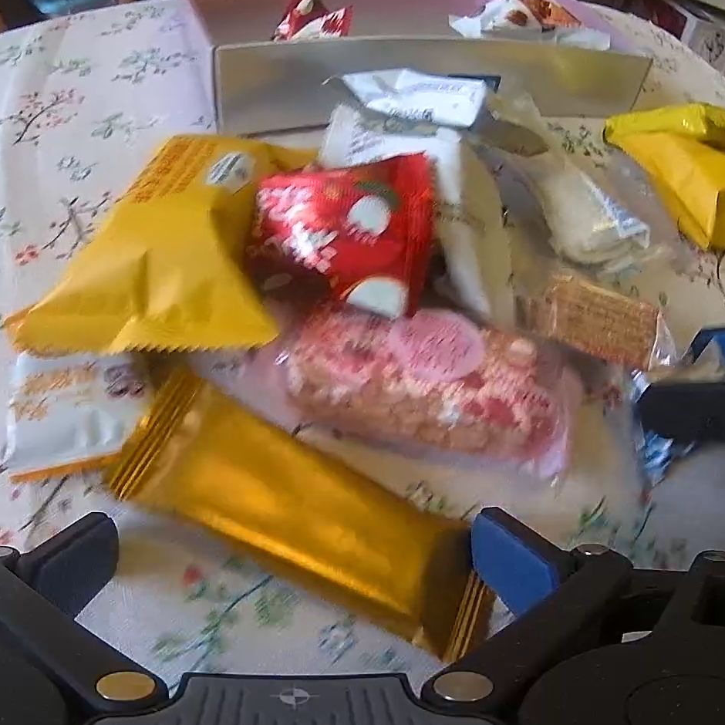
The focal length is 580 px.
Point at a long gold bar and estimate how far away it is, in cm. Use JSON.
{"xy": [295, 504], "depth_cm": 13.9}
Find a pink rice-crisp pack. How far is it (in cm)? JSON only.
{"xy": [426, 388], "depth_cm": 14.9}
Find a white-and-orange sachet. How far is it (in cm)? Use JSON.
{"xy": [64, 419], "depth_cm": 15.7}
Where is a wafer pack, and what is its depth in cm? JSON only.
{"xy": [592, 318], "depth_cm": 15.8}
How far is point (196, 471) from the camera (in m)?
0.147
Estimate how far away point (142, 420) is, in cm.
15.6
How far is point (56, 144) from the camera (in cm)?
25.1
